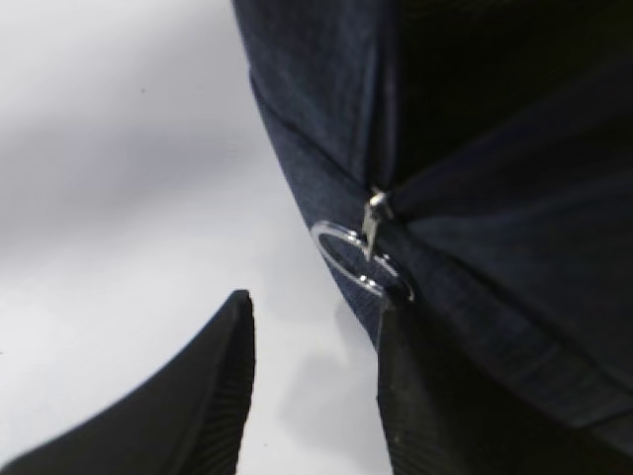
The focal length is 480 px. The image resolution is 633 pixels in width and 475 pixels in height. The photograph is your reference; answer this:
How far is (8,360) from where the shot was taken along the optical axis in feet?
0.586

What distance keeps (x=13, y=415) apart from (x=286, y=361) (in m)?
0.097

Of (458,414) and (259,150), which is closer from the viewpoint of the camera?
(458,414)

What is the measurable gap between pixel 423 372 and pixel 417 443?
0.038 ft

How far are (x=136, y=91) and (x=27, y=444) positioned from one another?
5.94 inches

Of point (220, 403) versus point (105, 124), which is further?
point (105, 124)

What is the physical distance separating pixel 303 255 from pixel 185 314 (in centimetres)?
5.0

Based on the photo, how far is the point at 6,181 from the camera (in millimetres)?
211

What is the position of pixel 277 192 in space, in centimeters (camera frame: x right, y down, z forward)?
(-1.7, -1.1, 20.4)

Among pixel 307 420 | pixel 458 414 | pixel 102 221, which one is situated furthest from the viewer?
pixel 102 221

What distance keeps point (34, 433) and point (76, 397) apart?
17 mm

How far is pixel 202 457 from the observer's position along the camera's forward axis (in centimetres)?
6.9

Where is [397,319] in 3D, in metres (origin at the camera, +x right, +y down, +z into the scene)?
(0.016, 0.020, 0.099)

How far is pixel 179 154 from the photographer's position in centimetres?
21.3

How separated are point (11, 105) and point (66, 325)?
0.113m

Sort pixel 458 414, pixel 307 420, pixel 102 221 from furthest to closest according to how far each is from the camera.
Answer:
pixel 102 221 → pixel 307 420 → pixel 458 414

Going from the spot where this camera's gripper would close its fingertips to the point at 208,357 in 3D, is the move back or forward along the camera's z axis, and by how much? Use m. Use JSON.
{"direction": "back", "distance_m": 0.035}

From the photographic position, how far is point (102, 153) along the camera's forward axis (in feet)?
0.704

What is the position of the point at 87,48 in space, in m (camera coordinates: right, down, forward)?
(-0.114, -0.084, 0.241)

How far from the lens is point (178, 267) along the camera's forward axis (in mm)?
191

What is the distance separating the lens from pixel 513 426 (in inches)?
2.59

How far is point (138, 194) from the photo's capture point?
0.674ft

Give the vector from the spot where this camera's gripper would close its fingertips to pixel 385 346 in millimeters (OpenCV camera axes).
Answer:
(16, 2, -16)

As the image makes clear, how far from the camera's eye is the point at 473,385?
0.253 ft

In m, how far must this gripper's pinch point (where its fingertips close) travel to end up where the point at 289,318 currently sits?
0.062

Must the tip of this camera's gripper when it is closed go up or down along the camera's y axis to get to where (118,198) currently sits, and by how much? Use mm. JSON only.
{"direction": "up", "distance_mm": 34}

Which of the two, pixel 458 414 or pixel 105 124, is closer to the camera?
pixel 458 414
